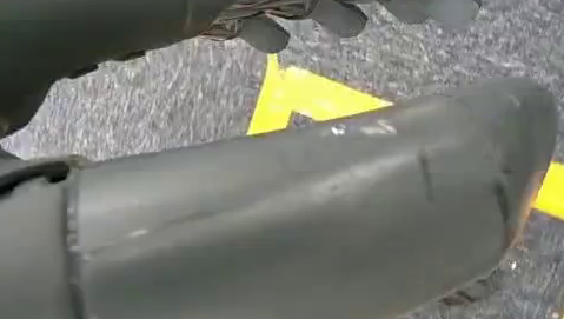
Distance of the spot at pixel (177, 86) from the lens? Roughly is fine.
87 centimeters
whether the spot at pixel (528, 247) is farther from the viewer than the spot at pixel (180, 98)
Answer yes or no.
no
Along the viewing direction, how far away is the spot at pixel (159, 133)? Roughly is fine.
88 centimeters
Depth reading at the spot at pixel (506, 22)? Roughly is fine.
62 centimeters
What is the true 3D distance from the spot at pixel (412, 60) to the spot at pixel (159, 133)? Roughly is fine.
44 centimeters
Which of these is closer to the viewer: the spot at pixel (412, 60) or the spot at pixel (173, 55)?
the spot at pixel (412, 60)
